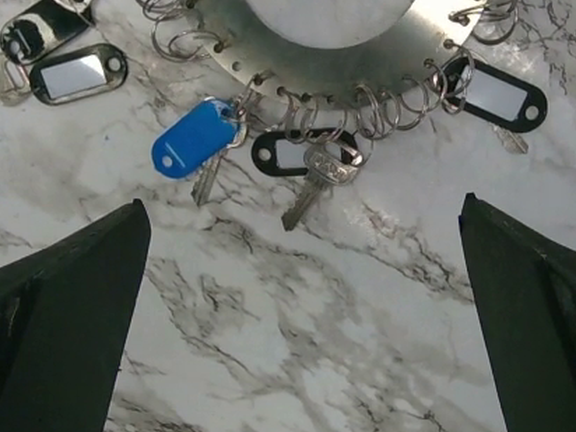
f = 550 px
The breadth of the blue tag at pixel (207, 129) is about 0.023 m.
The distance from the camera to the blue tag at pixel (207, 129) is 0.251 m.
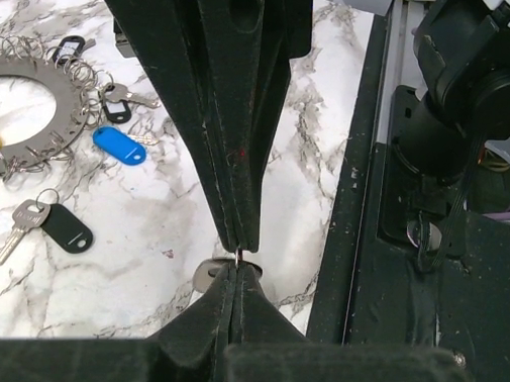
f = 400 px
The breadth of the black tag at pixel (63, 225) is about 0.022 m.
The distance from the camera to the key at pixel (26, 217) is 0.279 m.
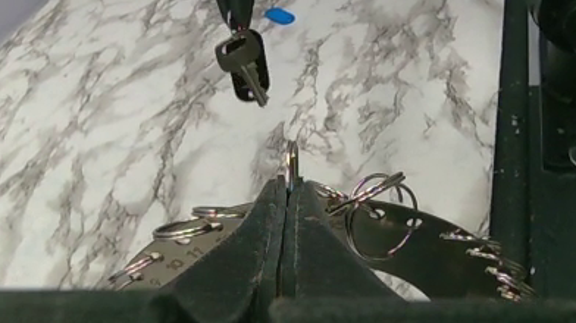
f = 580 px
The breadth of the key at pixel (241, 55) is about 0.021 m.
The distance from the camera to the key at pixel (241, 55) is 0.313 m.
